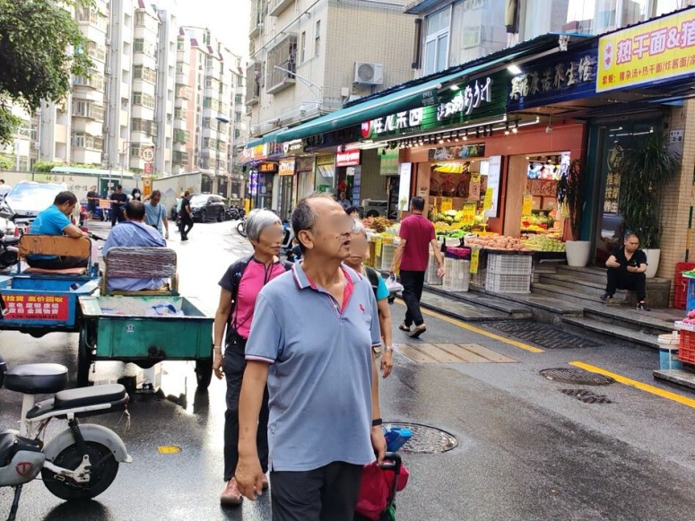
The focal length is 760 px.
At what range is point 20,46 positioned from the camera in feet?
43.8

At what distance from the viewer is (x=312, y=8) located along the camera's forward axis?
115ft

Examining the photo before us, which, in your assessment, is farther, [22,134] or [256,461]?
[22,134]

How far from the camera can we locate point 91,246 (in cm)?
1022

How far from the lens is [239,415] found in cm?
292

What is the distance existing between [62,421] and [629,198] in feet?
33.1

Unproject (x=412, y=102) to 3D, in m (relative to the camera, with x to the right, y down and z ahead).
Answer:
(1.43, -3.45, 16.66)

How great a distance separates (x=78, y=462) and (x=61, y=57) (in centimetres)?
1201

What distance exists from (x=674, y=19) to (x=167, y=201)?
36750mm

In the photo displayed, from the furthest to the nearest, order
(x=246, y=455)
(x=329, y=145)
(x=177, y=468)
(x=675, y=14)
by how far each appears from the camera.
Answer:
(x=329, y=145) > (x=675, y=14) > (x=177, y=468) > (x=246, y=455)

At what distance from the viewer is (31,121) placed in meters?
60.3

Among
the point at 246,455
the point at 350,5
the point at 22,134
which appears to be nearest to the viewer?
the point at 246,455

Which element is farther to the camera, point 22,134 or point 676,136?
point 22,134

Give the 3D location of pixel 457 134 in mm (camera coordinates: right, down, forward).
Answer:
(2592, -2974, 17959)

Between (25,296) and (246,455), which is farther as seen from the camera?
(25,296)

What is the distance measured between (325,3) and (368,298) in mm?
31714

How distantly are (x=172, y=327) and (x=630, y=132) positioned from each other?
10016 millimetres

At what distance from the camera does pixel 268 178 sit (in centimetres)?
4565

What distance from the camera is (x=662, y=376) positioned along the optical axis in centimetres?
893

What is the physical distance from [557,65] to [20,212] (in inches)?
598

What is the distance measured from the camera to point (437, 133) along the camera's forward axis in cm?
1873

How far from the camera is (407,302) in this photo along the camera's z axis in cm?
1091

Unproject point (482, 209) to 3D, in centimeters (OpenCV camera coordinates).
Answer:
(360, -136, 2031)
